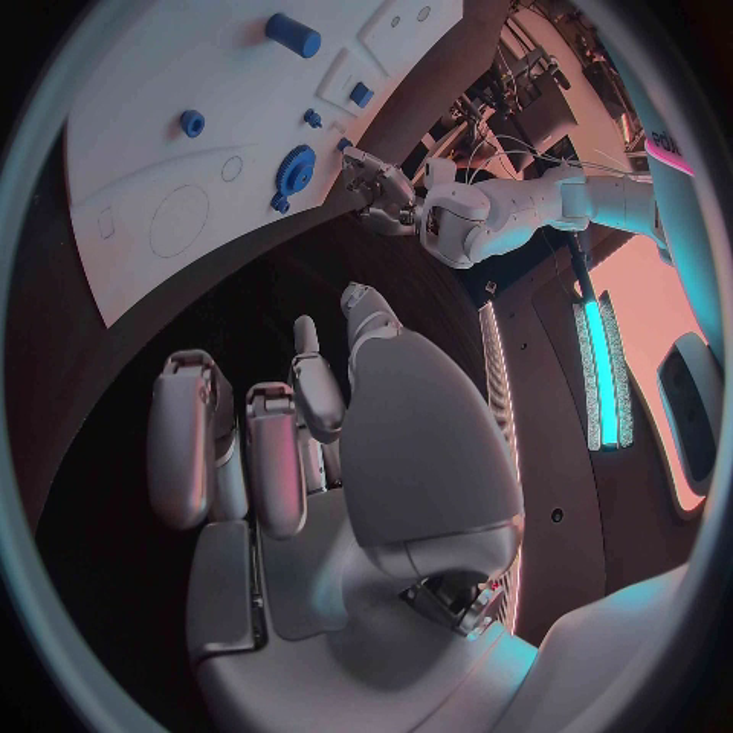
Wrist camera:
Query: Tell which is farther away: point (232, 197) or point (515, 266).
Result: point (515, 266)
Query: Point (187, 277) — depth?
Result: 19.1 cm
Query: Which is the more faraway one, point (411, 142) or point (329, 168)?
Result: point (411, 142)
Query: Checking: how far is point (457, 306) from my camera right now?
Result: 198.5 cm
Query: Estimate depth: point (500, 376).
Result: 173.7 cm
